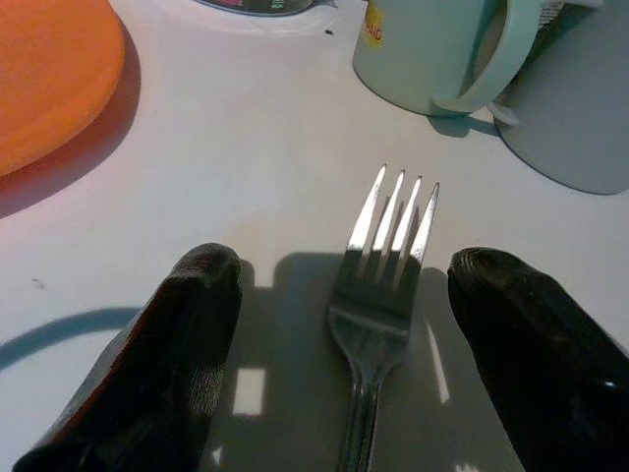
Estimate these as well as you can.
**Question:** i need the depth for point <27, 22>
**Answer:** Around 6.7 inches

**Question:** Which one is more in the foreground, point <208, 312> or point <576, 229>?
**Answer:** Point <208, 312>

**Question:** How much more depth does point <513, 118> have than point <69, 302>?
**Answer:** Around 3.4 inches

**Question:** Quick sanity check: point <207, 159> more than 10 inches out from the camera?
**Answer:** No

**Question:** Work out how far point <100, 132> is from the camera's viewpoint.
**Answer:** Around 5.8 inches

**Question:** How far would I have to move to get from point <576, 229> to point <27, 22> in a straight line?
**Answer:** Around 9.9 inches

**Question:** Could you tell me how far apart point <513, 118> and point <207, 159> really are?
**Answer:** Around 5.7 inches

